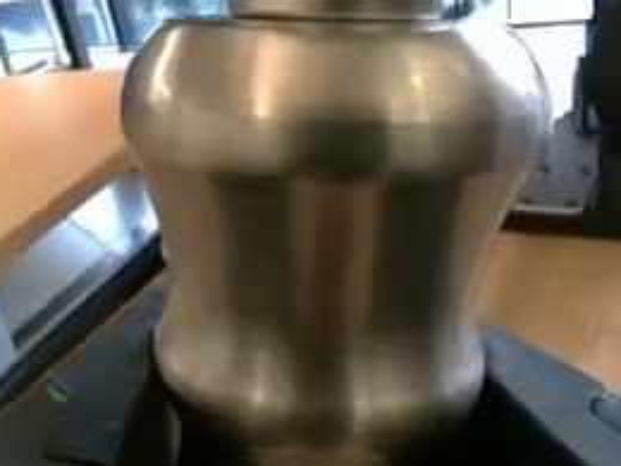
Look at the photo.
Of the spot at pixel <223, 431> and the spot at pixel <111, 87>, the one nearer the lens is the spot at pixel <223, 431>.
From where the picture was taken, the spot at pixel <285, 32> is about 70 mm away.
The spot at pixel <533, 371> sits 81 mm from the camera.
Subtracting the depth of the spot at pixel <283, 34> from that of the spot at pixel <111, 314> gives 573 mm.
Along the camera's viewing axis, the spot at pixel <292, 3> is 71 mm out.
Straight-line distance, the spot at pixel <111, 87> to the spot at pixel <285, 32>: 969 mm.
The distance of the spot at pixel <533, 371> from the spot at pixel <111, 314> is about 596 mm.
